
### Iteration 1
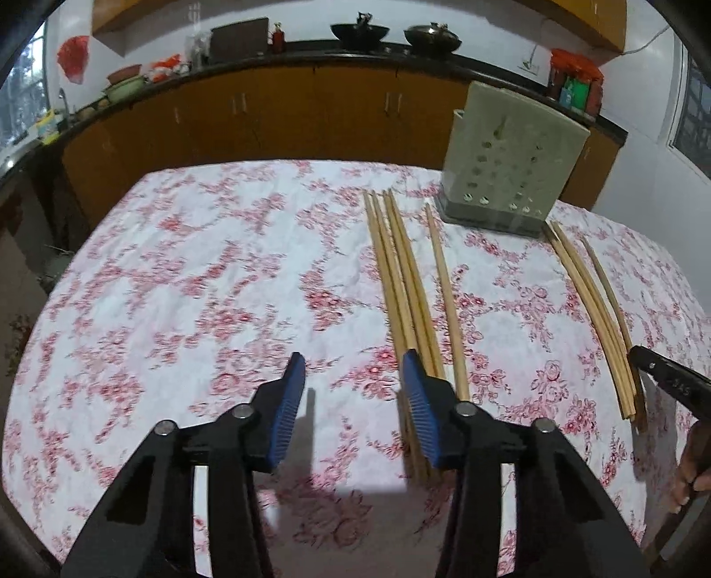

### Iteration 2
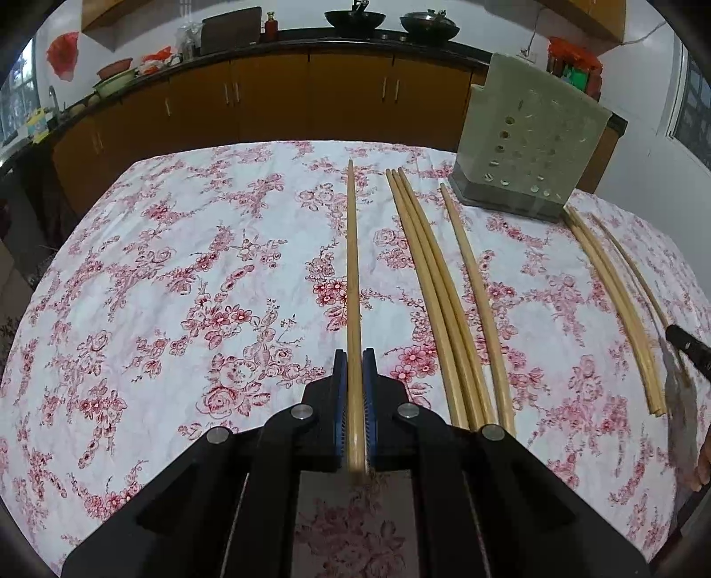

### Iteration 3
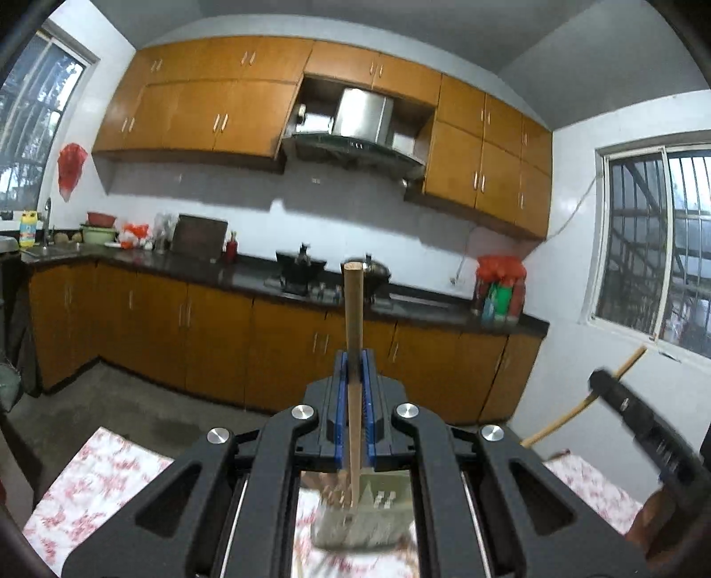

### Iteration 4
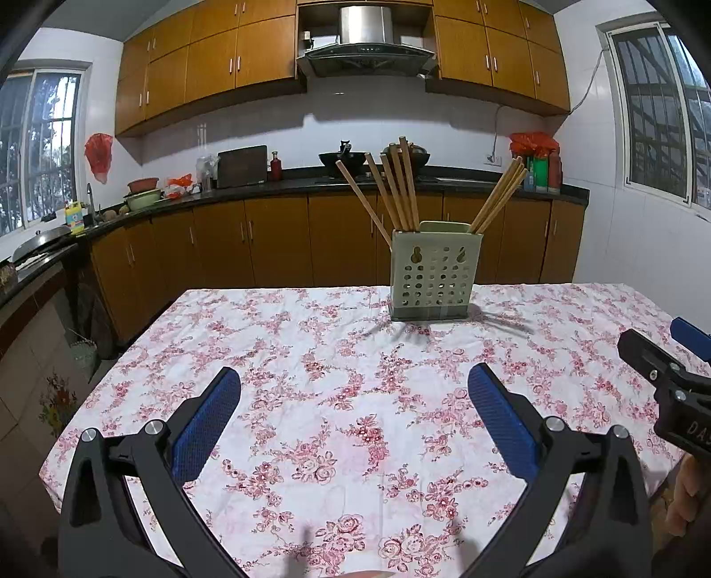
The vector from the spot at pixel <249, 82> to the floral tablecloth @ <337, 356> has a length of 1803 mm.
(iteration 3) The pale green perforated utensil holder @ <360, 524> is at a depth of 247 mm.
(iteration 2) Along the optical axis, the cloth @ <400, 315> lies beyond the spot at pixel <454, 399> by 33 mm.
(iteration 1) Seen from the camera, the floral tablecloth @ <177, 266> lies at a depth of 201 mm.
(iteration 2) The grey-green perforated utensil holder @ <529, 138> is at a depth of 167 mm.
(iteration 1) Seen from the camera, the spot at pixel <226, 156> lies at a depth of 1280 mm.
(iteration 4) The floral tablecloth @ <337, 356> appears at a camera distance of 349 mm.
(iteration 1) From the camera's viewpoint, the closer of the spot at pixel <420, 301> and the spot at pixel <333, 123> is the spot at pixel <420, 301>.
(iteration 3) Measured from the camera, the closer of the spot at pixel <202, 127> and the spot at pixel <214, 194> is the spot at pixel <202, 127>.
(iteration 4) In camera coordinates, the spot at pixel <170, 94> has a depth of 1248 mm.
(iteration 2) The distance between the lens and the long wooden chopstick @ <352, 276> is 163 mm.
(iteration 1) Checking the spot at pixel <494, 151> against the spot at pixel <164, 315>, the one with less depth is the spot at pixel <164, 315>.
